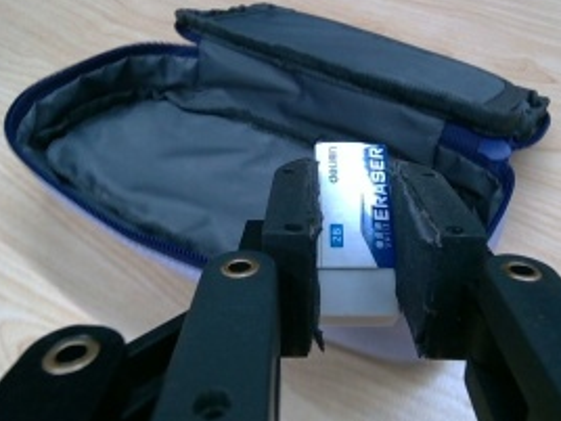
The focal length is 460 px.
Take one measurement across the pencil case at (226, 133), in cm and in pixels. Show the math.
True size ~ 24.8 cm
Edge pixels: (20, 156), (545, 99)
Size in the image = sqrt((545 - 20)**2 + (156 - 99)**2) = 528 px
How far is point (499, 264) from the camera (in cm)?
7.2
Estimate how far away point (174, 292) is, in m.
0.196
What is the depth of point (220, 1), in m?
0.371
